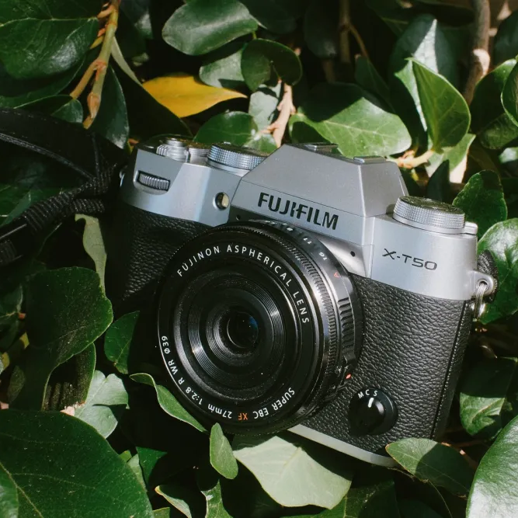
Query: How wide do my fingers need to spread to hold the camera lens located at (x=257, y=325)?
A) 111 mm
B) 61 mm
C) 19 mm
D) 34 mm
Result: B) 61 mm
Query: How far from the camera located at (x=299, y=289) is the yellow leaf located at (x=187, y=94)?
A) 99 mm
B) 53 mm
C) 29 mm
D) 15 mm
Result: A) 99 mm
Query: Width of the camera located at (x=299, y=289) greater than 200 mm?
A) Yes
B) No
Result: B) No
